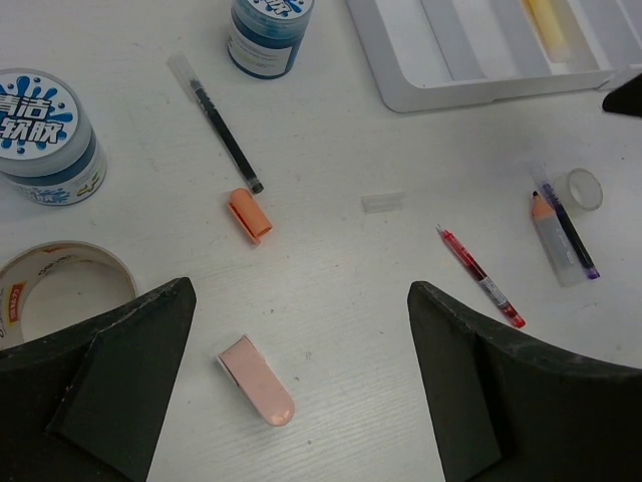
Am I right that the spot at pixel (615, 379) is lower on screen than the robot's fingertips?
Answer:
Yes.
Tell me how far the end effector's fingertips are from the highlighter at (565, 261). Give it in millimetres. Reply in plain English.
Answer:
Looks like 366 millimeters.
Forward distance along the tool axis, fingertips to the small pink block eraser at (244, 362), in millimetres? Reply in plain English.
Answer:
Roughly 25 millimeters.
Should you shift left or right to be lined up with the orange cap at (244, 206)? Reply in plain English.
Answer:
Left, no doubt.
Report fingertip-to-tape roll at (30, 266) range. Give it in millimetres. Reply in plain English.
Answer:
The gap is 200 millimeters.
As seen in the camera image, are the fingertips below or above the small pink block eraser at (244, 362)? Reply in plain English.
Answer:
In the camera image, the fingertips are above the small pink block eraser at (244, 362).
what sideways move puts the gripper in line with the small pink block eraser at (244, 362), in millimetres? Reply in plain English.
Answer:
I'd say 42 millimeters left.
